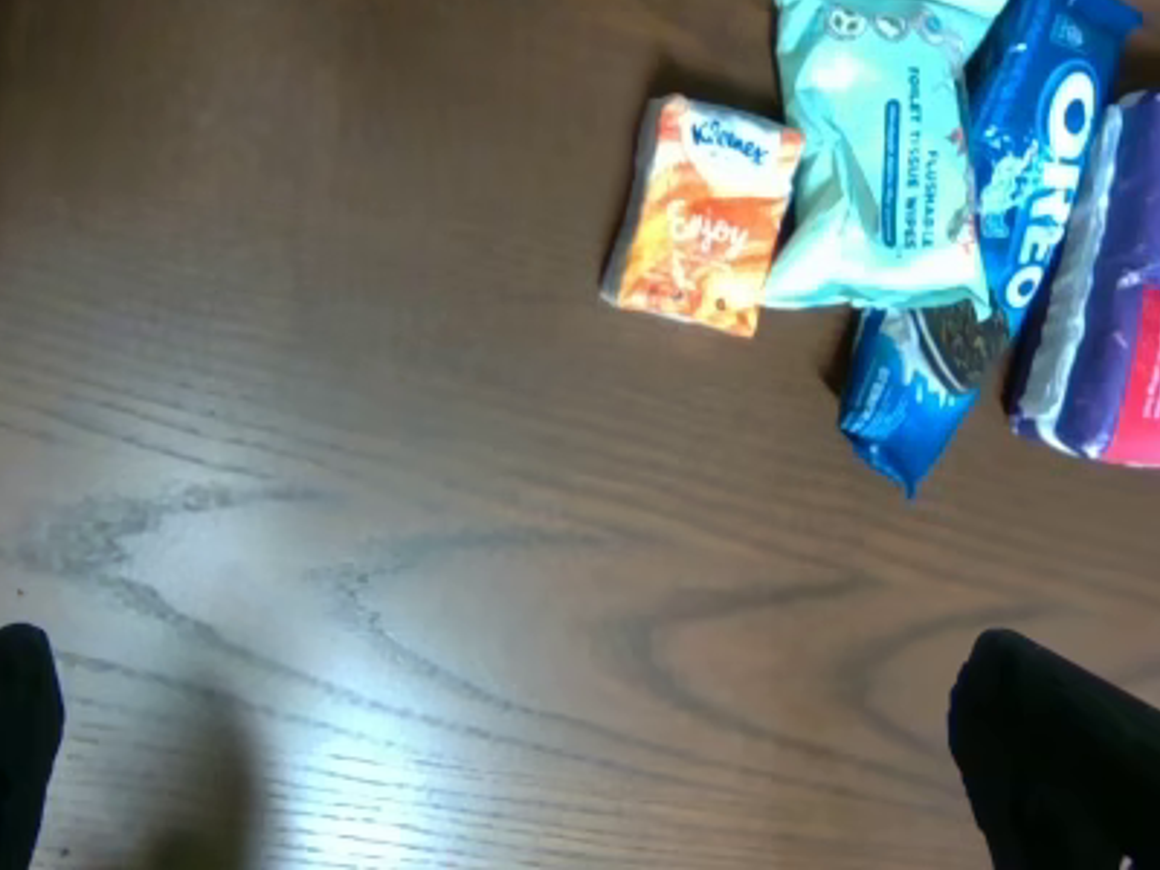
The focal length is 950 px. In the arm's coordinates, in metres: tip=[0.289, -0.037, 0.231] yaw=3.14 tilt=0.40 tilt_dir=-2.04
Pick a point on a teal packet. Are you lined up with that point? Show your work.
Teal packet: pixel (883, 27)
Where the gripper would land: (368, 376)
Gap right in the picture ~ 0.168 m
Gap up in the picture ~ 0.119 m
Picture right, in the arm's axes = (cos(yaw), sin(yaw)) = (cos(3.14), sin(3.14)) = (-1.000, 0.002)
Picture up, in the arm's axes = (-sin(yaw), cos(yaw)) = (-0.002, -1.000)
Move = gap right * picture right + gap up * picture up = 0.168 * (-1.000, 0.002) + 0.119 * (-0.002, -1.000) = (-0.168, -0.119) m
Target = tip + move = (0.289, -0.037) + (-0.168, -0.119) = (0.121, -0.156) m
Length of the move = sqrt((-0.168)**2 + (-0.119)**2) = 0.206 m
Lined up (within 0.02 m)? 0.206 >= 0.02, so no
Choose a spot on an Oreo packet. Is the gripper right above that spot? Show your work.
Oreo packet: pixel (1045, 71)
Where the gripper would land: (368, 376)
Gap right in the picture ~ 0.233 m
Gap up in the picture ~ 0.108 m
Picture right, in the arm's axes = (cos(yaw), sin(yaw)) = (cos(3.14), sin(3.14)) = (-1.000, 0.002)
Picture up, in the arm's axes = (-sin(yaw), cos(yaw)) = (-0.002, -1.000)
Move = gap right * picture right + gap up * picture up = 0.233 * (-1.000, 0.002) + 0.108 * (-0.002, -1.000) = (-0.233, -0.108) m
Target = tip + move = (0.289, -0.037) + (-0.233, -0.108) = (0.056, -0.145) m
Length of the move = sqrt((-0.233)**2 + (-0.108)**2) = 0.257 m
Lined up (within 0.02 m)? 0.257 >= 0.02, so no
